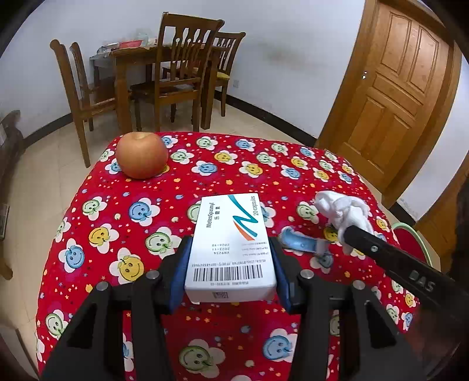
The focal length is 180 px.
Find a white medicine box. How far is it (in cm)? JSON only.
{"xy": [230, 266], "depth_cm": 9.4}
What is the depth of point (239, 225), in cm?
11.9
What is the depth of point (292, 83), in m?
1.42
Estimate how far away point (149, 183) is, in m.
0.23
